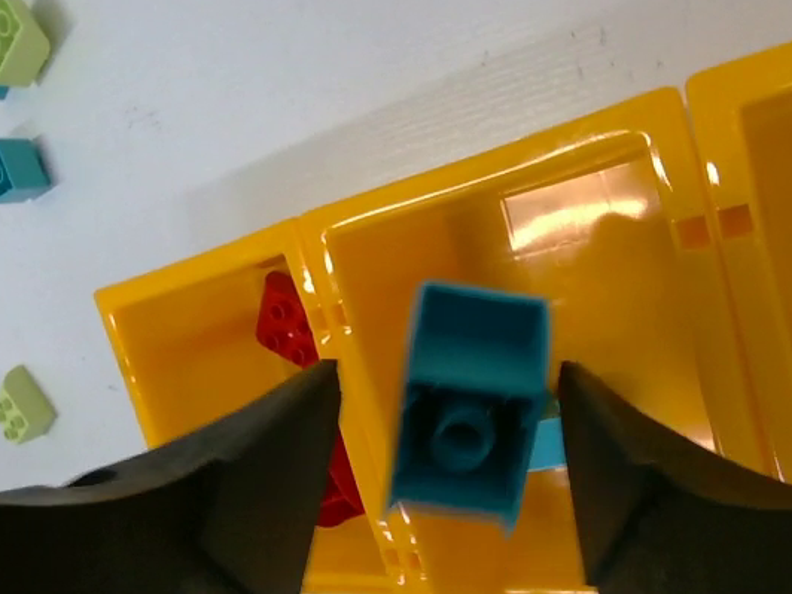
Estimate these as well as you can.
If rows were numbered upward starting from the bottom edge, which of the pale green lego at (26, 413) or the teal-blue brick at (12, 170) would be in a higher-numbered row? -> the teal-blue brick
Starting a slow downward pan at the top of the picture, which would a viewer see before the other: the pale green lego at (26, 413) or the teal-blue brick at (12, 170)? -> the teal-blue brick
